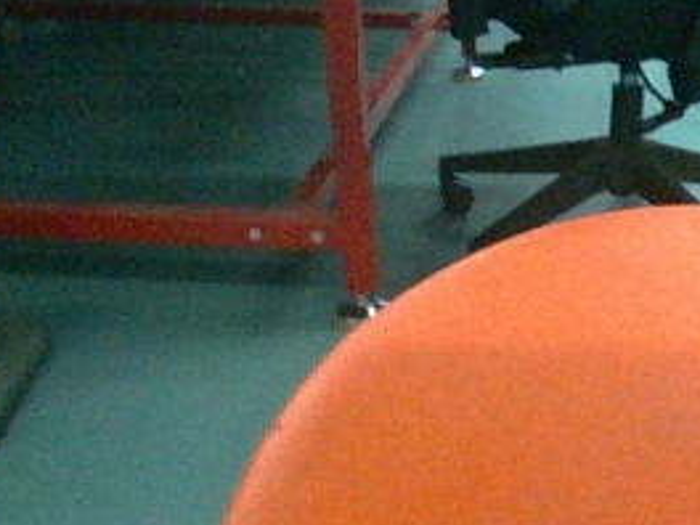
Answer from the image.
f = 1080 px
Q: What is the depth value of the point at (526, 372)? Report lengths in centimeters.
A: Approximately 7 cm.
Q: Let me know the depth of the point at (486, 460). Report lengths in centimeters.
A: The camera is 7 cm from the point at (486, 460).
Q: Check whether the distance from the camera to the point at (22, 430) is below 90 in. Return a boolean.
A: true
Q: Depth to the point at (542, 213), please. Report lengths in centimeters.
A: Roughly 157 cm from the viewpoint.
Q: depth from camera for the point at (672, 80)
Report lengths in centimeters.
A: I'd estimate 145 cm.
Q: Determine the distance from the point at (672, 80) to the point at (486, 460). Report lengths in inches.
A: 58 in
